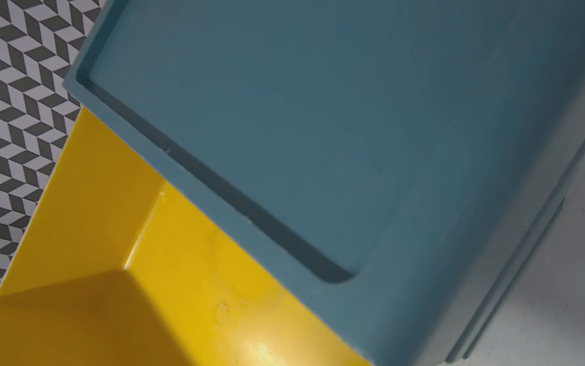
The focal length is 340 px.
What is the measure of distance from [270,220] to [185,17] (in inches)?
3.28

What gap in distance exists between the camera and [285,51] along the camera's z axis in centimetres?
9.1

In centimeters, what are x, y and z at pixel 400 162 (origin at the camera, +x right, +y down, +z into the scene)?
(2.0, -0.3, 6.5)

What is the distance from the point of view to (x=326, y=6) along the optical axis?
0.087m

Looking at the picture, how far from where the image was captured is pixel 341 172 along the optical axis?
71 mm

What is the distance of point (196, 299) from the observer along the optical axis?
0.604 feet

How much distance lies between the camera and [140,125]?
0.119 metres

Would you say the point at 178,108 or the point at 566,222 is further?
the point at 566,222

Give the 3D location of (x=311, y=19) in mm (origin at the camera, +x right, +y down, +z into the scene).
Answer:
(4, -37, 89)

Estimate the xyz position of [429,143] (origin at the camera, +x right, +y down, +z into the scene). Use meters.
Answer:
(0.024, -0.006, 0.063)

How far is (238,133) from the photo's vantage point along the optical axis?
91 mm

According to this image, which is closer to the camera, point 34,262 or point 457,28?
point 457,28

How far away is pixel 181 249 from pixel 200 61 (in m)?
0.123

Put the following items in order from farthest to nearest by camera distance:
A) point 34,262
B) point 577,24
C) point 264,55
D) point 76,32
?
1. point 76,32
2. point 34,262
3. point 264,55
4. point 577,24

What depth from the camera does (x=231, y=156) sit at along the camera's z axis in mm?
90

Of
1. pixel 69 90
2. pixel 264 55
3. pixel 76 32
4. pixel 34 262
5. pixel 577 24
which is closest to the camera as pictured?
pixel 577 24

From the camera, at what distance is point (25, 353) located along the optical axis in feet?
0.527

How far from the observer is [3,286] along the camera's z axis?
18.0cm

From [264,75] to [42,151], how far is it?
0.628 m

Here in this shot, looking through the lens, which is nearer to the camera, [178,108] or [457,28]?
[457,28]

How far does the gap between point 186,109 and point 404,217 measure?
2.96 inches

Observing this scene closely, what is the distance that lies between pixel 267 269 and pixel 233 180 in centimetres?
2.7

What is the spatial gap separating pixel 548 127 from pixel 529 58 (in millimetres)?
11
